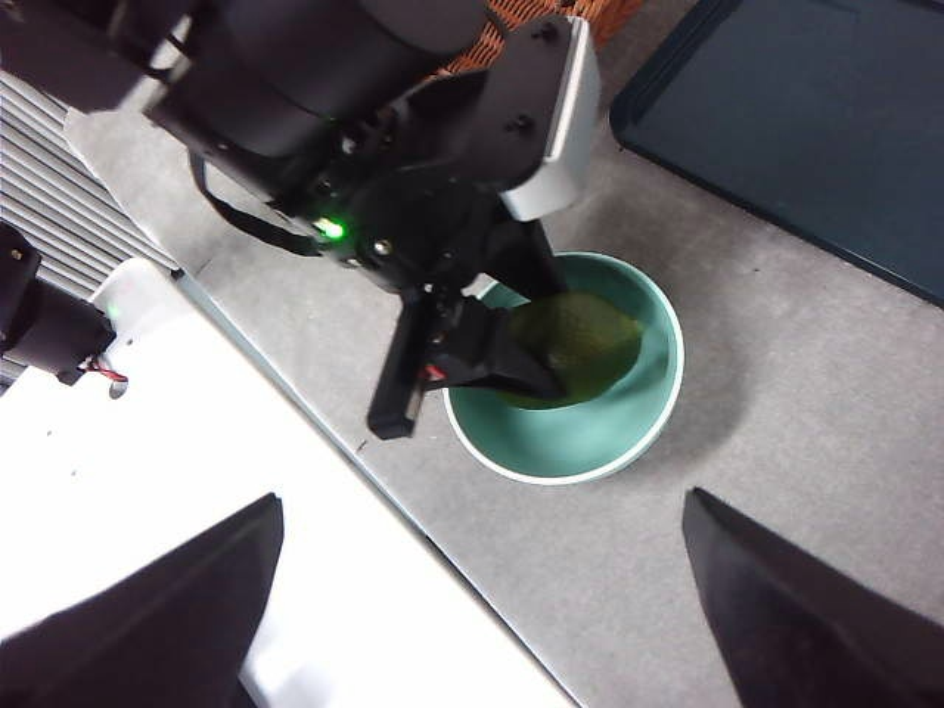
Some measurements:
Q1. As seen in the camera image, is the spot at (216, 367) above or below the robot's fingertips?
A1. Above.

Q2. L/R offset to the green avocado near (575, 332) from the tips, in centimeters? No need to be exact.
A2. 4 centimetres right.

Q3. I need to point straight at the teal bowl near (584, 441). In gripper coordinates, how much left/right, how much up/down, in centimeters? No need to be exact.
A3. 5 centimetres right and 10 centimetres down.

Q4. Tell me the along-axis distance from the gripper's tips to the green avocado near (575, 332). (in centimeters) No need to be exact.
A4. 17 centimetres.

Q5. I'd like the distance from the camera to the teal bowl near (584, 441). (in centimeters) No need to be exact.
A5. 35 centimetres.

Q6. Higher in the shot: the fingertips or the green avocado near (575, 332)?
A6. The green avocado near (575, 332).

